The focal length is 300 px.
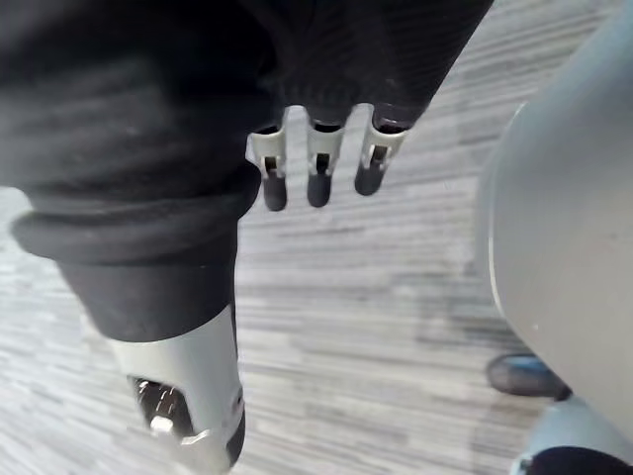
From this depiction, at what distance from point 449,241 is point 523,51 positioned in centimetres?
33.3

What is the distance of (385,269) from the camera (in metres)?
0.593

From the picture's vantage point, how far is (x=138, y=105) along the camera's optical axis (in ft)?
0.133

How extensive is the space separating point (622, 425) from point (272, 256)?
616 millimetres

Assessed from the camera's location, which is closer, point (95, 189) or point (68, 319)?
point (95, 189)

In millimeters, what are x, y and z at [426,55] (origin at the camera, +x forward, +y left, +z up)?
(78, -31, 50)

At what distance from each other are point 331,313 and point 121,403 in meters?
0.840

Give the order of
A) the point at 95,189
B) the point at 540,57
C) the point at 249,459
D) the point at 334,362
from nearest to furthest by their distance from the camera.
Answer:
the point at 95,189
the point at 540,57
the point at 334,362
the point at 249,459

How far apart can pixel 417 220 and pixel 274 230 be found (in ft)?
1.068

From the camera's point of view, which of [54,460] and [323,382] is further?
[54,460]

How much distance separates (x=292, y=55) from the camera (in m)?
0.061

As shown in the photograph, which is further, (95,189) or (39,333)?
(39,333)

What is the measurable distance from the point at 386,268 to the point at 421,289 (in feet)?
0.249

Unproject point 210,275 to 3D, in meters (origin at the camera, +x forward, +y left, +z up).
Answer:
(0.062, 0.020, -0.006)

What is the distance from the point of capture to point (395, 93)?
92mm

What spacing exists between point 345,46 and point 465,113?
56.8cm

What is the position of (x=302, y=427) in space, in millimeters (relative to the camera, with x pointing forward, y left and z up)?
(681, 13, -404)

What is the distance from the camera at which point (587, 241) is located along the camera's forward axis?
0.554 feet

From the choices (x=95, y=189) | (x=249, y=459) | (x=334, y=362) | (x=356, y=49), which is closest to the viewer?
(x=95, y=189)

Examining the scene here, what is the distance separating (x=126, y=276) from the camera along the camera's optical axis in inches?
2.10

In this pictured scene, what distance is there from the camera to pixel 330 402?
25.52 inches

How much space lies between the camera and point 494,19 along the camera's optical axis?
51.3 centimetres

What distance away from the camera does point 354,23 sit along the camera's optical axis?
0.204 ft
